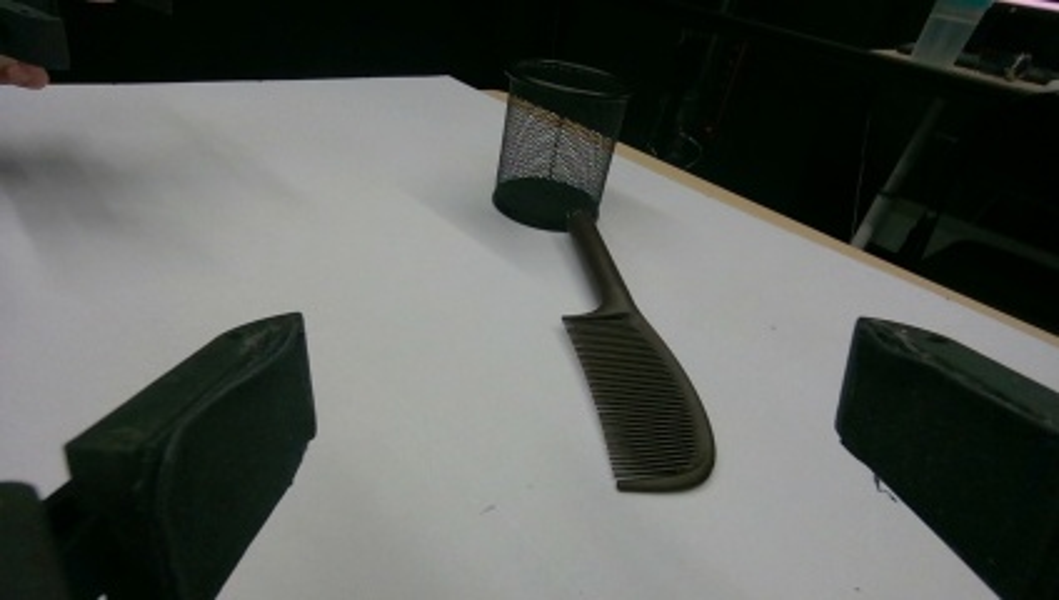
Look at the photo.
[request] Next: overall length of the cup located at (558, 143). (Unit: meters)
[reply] It's about 0.120 m long.
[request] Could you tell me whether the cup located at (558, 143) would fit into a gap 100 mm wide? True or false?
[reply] True.
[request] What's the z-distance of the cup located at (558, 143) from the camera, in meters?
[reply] It's about 0.357 m away.
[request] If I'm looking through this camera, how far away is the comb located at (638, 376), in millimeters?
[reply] The depth is 260 mm.
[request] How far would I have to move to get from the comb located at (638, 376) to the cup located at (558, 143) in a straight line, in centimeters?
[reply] Approximately 17.2 cm.
